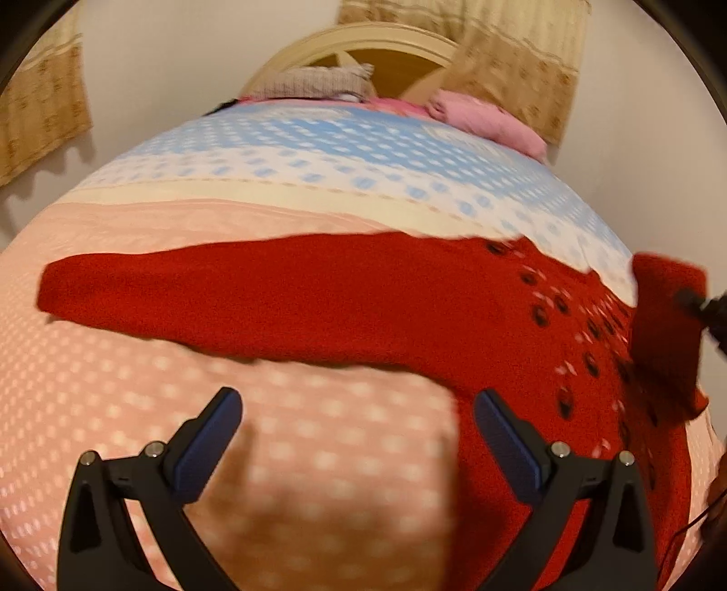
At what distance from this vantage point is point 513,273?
25.3 cm

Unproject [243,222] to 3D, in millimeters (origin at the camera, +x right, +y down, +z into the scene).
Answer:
(-116, -92, 265)

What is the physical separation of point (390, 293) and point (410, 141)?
559mm

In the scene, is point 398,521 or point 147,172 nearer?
point 398,521

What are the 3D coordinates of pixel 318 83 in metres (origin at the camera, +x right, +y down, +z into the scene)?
(-0.178, -1.140, 1.045)

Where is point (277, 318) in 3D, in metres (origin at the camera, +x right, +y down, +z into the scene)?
(-0.051, 0.006, 0.181)

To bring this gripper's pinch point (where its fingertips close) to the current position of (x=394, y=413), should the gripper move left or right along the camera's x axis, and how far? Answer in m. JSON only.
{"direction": "right", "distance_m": 0.023}

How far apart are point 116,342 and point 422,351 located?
0.228 meters

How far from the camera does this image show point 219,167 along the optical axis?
1.200 feet

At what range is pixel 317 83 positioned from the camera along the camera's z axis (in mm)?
1045

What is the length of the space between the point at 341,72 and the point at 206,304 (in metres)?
1.535

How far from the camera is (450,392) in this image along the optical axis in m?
0.161

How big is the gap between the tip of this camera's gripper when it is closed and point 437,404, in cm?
6.1

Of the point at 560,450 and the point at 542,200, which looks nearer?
the point at 560,450

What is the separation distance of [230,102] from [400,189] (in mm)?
1740

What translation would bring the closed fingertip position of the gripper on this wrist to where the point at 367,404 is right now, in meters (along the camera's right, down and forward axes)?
(0.008, 0.020, 0.021)

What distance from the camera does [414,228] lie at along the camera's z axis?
289 millimetres

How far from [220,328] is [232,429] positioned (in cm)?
9.3

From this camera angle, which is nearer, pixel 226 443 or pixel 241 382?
pixel 226 443

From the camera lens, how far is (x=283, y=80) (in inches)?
41.07

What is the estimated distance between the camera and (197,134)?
22.26 inches

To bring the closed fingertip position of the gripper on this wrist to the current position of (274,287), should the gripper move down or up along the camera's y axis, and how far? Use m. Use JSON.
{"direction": "up", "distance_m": 0.050}

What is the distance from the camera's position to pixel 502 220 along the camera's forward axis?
1.137ft

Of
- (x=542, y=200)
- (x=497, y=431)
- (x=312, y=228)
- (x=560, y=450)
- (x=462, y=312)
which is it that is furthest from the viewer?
(x=542, y=200)

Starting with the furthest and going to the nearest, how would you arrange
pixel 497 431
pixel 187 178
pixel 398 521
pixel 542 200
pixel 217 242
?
pixel 542 200 → pixel 187 178 → pixel 217 242 → pixel 398 521 → pixel 497 431

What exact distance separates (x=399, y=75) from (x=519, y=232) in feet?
4.809

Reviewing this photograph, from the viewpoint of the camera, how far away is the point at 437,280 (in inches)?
8.88
